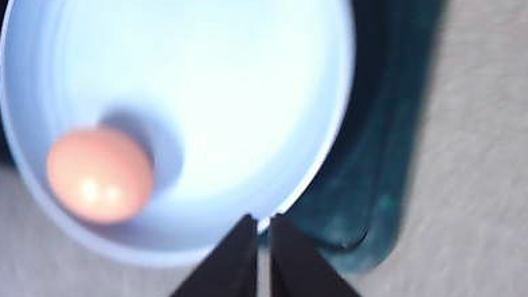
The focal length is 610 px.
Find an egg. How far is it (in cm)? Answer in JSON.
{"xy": [98, 168], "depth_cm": 29.0}
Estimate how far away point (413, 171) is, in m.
0.279
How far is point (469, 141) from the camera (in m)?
0.270
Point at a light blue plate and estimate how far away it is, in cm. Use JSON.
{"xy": [179, 12], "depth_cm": 32.1}
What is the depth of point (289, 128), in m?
0.292
